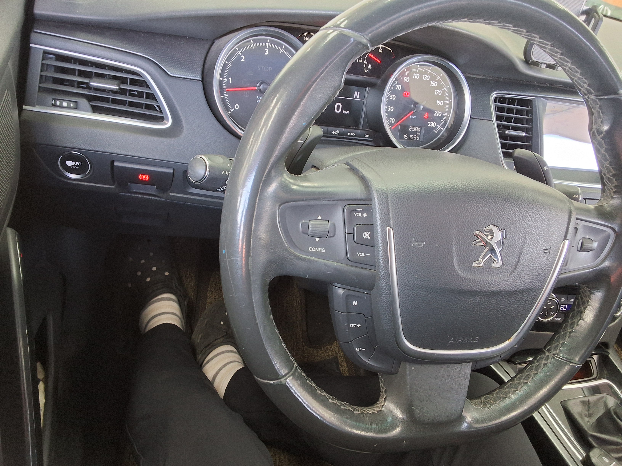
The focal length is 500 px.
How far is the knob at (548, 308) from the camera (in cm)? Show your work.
Edges: (555, 296), (539, 320)
Real span: about 4.3 cm
Span in the image = sqrt((555 - 539)^2 + (320 - 296)^2) = 29 px
Distance = focal length * real span / span in the image = 500 * 4.3 / 29 = 74.1 cm
